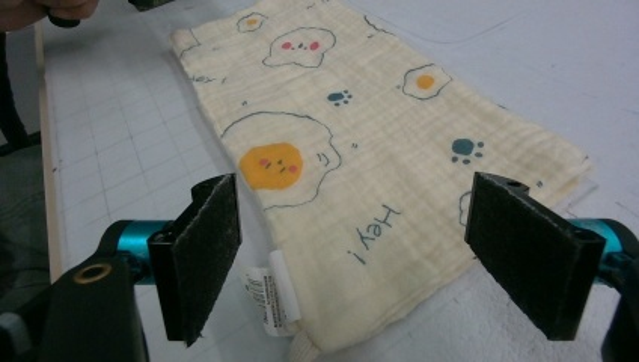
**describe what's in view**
A cream cloth printed with fried eggs, paw prints and the word "Hey!" lies on a white surface with faint grid lines. Two black gripper jaws with teal parts are open at the left and right. Part of a hand holding something dark shows at the top left.

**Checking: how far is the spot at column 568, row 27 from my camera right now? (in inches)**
That's 9 inches.

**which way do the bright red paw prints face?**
The paw prints aren't red, they're dark teal.

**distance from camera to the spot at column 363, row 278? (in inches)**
Close to 6 inches.

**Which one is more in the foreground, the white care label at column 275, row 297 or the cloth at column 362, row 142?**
The closer one is the white care label.

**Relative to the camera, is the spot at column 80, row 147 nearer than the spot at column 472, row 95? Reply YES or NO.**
NO

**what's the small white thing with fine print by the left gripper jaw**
a care label

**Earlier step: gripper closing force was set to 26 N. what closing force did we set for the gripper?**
26 N

